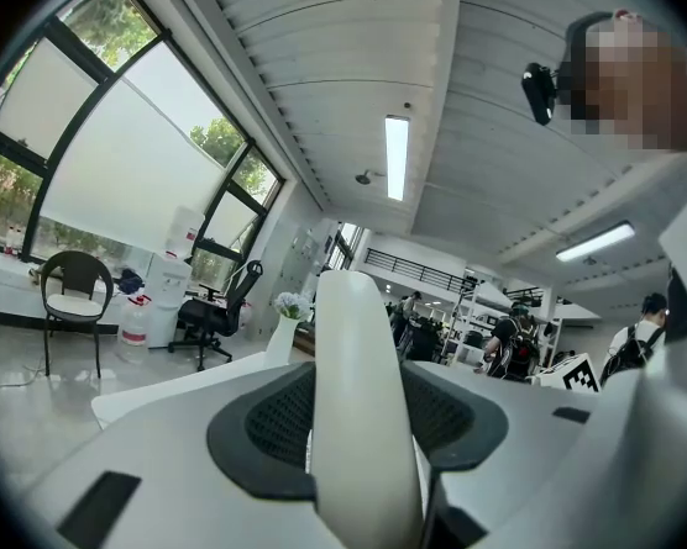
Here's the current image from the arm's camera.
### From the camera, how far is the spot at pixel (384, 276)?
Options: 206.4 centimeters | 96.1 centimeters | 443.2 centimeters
443.2 centimeters

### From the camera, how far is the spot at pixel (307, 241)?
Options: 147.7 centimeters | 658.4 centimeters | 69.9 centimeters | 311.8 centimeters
311.8 centimeters

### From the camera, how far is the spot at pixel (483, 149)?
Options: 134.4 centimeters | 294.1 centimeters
134.4 centimeters

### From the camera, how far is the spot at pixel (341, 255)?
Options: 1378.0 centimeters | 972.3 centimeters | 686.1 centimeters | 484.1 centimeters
484.1 centimeters

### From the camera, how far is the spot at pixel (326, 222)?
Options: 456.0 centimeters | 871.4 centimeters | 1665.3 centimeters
456.0 centimeters

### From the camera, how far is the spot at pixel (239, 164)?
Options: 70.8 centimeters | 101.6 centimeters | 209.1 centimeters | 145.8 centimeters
209.1 centimeters

